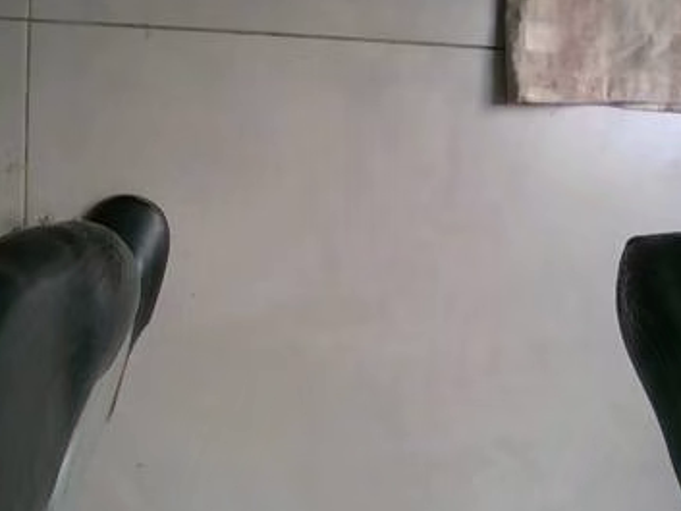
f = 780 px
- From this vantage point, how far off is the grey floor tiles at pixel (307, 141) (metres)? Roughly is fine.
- 0.62m
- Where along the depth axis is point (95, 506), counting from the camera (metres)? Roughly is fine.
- 0.64m
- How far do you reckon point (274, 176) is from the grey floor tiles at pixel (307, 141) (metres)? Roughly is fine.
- 0.04m
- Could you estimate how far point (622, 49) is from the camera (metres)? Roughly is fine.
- 0.64m
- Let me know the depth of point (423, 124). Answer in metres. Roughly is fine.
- 0.63m
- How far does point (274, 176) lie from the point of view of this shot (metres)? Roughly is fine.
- 0.62m
